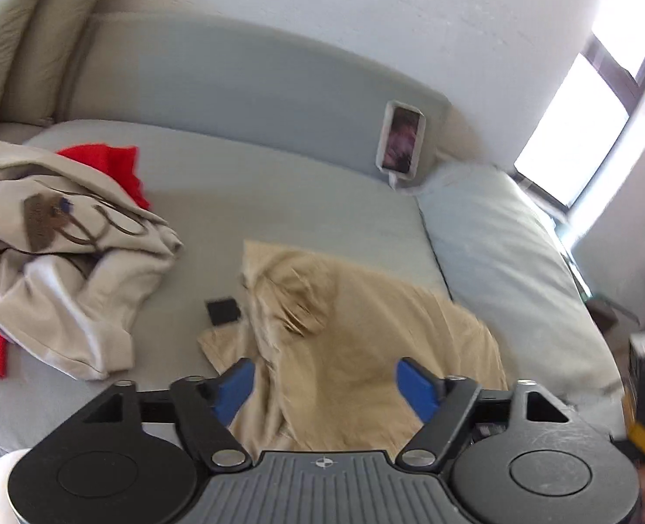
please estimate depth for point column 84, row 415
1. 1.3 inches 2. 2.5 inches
2
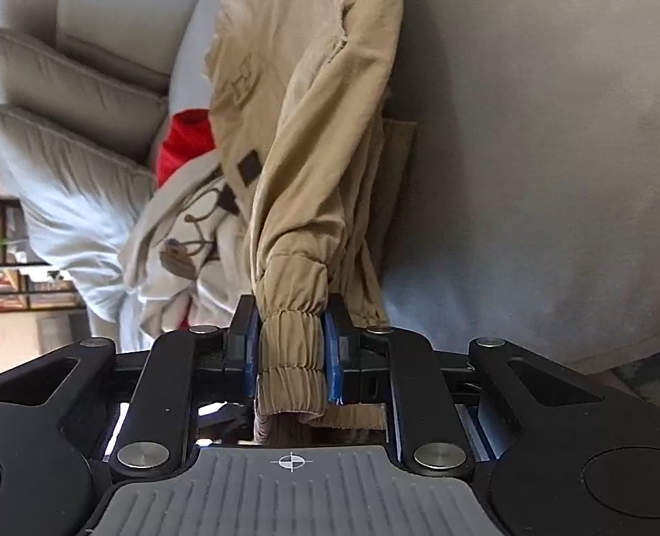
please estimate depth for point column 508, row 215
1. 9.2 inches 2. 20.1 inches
1
